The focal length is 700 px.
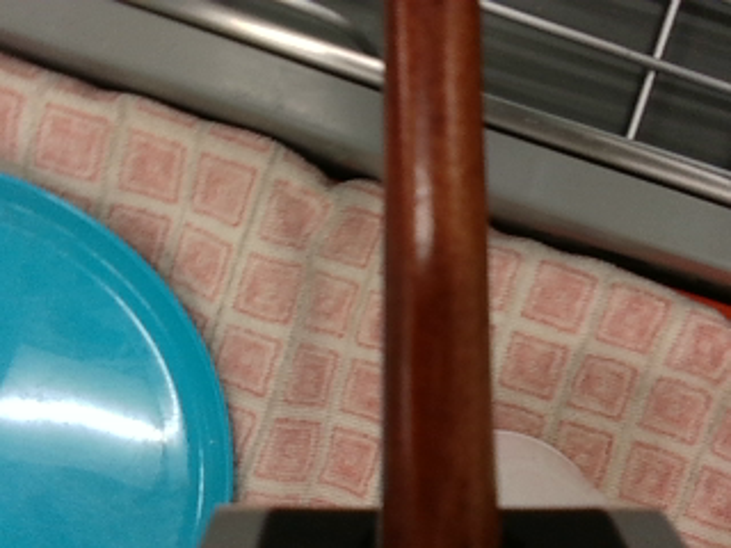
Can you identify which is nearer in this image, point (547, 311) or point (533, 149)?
point (533, 149)

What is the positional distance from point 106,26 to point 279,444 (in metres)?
0.12

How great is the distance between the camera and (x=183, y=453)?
204 mm

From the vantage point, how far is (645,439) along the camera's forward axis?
0.21m

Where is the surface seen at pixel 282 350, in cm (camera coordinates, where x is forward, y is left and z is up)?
(20.6, 2.8, -2.3)

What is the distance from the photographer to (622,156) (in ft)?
0.60

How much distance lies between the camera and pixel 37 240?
0.20m

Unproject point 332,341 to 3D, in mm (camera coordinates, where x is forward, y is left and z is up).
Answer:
(216, 14, -21)

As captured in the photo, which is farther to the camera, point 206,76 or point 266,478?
point 266,478

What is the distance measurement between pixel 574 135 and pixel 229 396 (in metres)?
0.12

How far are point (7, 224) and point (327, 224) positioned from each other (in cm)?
8.8

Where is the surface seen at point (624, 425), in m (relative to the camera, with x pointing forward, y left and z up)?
(0.212, -0.075, -0.046)

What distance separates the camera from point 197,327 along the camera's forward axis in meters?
0.20

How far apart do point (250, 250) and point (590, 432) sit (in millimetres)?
115

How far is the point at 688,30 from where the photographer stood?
0.27m

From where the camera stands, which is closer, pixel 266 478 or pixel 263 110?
pixel 263 110

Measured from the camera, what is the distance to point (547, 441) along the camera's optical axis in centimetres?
21.3

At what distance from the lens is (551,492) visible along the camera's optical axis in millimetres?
170

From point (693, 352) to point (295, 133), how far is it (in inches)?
5.05

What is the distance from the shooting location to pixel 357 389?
215 mm
